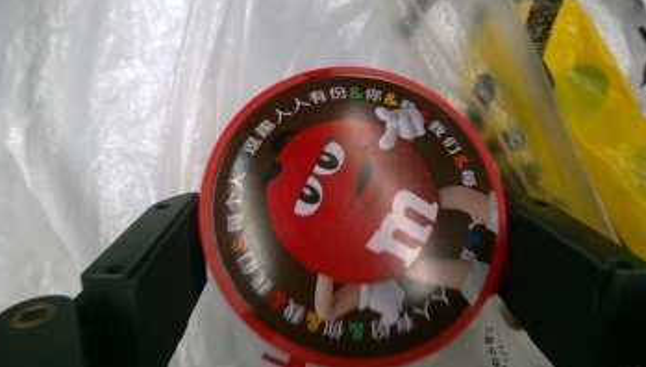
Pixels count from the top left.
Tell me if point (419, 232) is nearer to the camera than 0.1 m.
yep
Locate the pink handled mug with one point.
I can't tell, because I don't see any pink handled mug.
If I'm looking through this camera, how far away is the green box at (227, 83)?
I can't see the green box here.
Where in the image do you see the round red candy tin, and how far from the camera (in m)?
(352, 217), 0.070 m
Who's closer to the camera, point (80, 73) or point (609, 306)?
It looks like point (609, 306) is nearer.
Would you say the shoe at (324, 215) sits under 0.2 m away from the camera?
I can't tell, because I don't see any shoe.
